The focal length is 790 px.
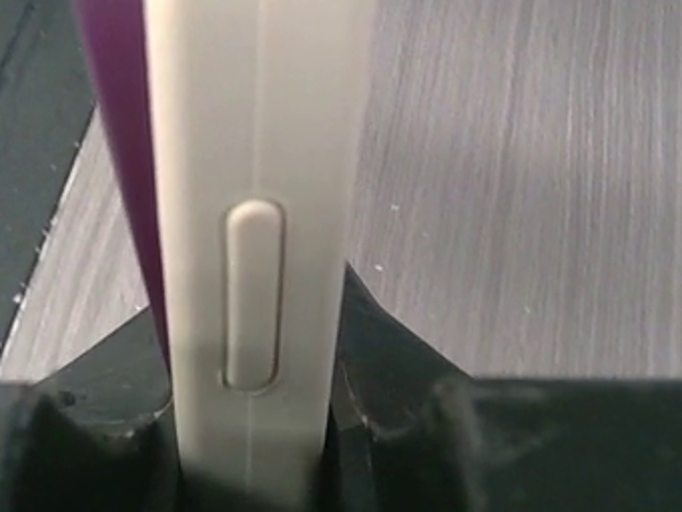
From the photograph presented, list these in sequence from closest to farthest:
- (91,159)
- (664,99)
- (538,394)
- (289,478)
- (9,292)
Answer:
(538,394) < (289,478) < (9,292) < (91,159) < (664,99)

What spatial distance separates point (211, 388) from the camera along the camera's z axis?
0.07m

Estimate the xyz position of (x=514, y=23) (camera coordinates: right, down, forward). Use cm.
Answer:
(10.3, -13.8, 46.2)

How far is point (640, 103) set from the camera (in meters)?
0.45

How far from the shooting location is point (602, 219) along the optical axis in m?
0.43

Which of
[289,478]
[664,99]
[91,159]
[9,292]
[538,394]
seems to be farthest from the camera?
[664,99]

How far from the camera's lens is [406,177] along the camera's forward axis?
1.401 feet

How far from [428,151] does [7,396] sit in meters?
0.41

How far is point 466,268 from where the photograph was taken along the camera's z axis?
1.359 feet

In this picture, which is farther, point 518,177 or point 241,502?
point 518,177

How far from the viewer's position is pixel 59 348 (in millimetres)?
387

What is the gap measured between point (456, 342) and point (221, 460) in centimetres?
33.7

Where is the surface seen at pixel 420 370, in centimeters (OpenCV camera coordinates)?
(0.8, 1.2, 8.8)

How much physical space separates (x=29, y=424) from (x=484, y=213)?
39.8cm

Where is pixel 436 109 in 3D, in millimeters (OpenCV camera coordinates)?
(53, -83, 441)

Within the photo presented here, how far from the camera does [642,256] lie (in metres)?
0.42

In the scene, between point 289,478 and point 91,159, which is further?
point 91,159

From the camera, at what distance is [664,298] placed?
0.42m

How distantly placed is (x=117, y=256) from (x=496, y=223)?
0.654 feet

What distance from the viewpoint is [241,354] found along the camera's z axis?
63 millimetres

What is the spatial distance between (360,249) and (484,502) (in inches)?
14.93

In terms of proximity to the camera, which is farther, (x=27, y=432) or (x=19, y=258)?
(x=19, y=258)

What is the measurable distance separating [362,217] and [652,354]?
160 mm
